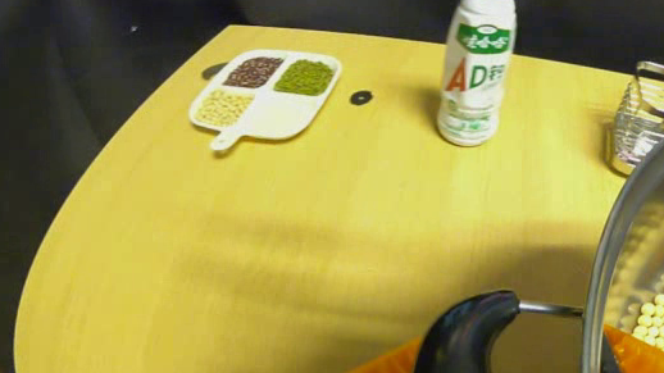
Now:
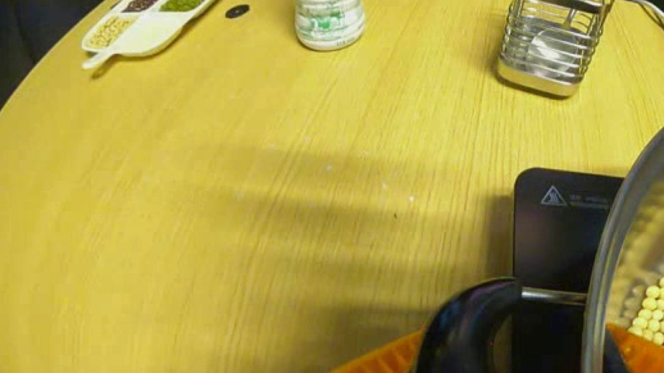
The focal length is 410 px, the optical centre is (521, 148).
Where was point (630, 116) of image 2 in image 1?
out of view
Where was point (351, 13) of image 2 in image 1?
[494, 115]
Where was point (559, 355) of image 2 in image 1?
out of view
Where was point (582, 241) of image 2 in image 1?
out of view
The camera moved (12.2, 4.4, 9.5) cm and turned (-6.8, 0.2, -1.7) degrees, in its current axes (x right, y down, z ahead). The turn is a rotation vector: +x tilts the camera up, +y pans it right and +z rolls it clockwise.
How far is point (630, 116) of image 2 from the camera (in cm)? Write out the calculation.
Match in image 1: out of view, so can't triangulate
Depth ≈ 35.6 cm
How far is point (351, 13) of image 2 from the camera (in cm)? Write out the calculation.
Match in image 1: (494, 115)
Lens distortion: too large to triangulate
Depth ≈ 32.2 cm
